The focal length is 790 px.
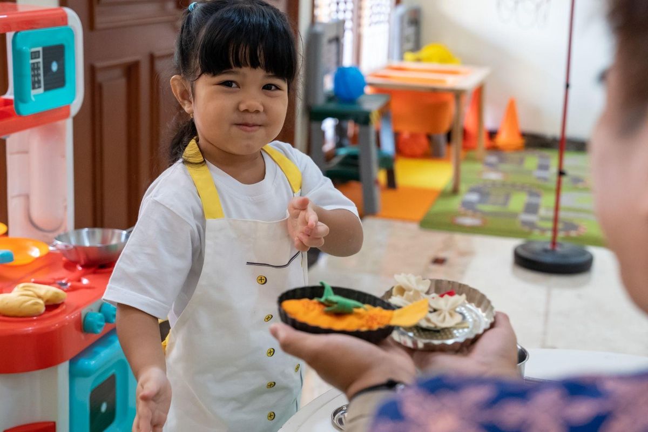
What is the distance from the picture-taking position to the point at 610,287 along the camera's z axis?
3.42m

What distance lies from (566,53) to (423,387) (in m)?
5.93

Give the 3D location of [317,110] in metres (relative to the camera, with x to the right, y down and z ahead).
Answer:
(-0.03, -0.55, 4.12)

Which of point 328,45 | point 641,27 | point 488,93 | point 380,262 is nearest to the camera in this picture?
point 641,27

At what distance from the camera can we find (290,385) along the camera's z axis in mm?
1250

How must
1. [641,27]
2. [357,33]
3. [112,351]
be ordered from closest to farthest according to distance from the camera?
[641,27] < [112,351] < [357,33]

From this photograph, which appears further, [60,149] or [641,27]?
[60,149]

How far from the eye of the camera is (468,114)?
609 cm

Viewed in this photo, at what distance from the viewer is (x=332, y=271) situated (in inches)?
134

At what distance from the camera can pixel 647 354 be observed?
2.78m

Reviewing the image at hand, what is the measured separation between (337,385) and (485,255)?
3.11 meters

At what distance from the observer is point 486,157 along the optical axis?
573 centimetres

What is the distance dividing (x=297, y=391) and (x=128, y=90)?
1.61 metres

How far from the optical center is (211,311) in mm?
1167

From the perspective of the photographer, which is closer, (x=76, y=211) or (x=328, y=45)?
(x=76, y=211)

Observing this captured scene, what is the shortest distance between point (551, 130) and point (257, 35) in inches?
211

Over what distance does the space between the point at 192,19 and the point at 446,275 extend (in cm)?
244

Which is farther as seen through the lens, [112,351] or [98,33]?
[98,33]

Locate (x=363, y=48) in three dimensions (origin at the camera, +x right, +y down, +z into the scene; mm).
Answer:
(279, -1180, 5559)

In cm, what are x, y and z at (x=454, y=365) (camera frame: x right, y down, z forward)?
(14, 17, 88)

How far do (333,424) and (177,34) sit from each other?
64 cm

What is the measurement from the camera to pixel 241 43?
1.14 metres

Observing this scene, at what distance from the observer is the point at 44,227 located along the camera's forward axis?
1.73m
